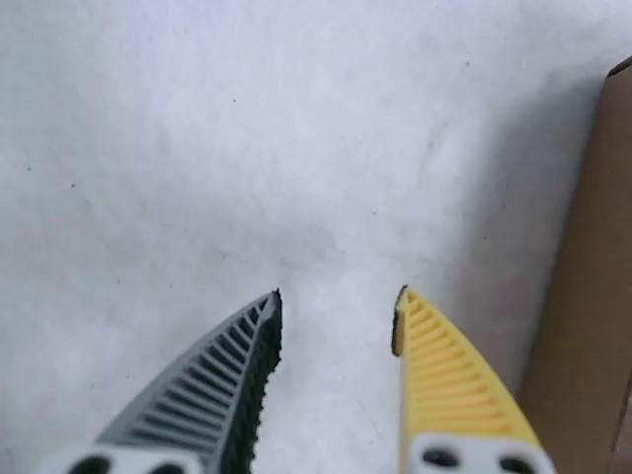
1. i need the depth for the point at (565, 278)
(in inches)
5.6 inches
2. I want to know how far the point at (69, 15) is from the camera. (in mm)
156 millimetres
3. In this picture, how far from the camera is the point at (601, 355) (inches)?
4.4 inches
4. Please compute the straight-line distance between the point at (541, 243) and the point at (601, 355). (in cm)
4.9 centimetres
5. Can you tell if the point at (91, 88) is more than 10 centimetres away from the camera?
yes
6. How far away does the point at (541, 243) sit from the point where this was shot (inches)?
6.0 inches
